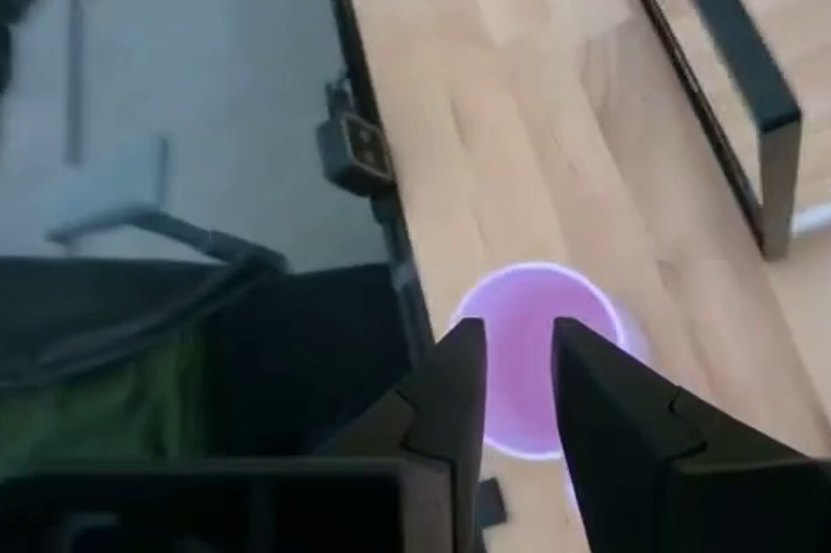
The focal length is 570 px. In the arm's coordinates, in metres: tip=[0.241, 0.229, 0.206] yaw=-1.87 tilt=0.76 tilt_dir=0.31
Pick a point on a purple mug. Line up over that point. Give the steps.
Purple mug: at (529, 335)
Spot straight below the gripper: (694, 368)
Offset right in the picture ≈ -0.087 m
Offset up in the picture ≈ 0.019 m
Picture right, in the arm's axes = (cos(yaw), sin(yaw)) = (cos(-1.87), sin(-1.87)) = (-0.295, -0.956)
Picture up, in the arm's axes = (-sin(yaw), cos(yaw)) = (0.956, -0.295)
Move = offset right * picture right + offset up * picture up = -0.087 * (-0.295, -0.956) + 0.019 * (0.956, -0.295) = (0.044, 0.078) m
Target = tip + move = (0.241, 0.229) + (0.044, 0.078) = (0.285, 0.307) m
Length of the move = sqrt(0.044^2 + 0.078^2) = 0.090 m
Lined up already (within 0.02 m)? 0.090 >= 0.02, so no
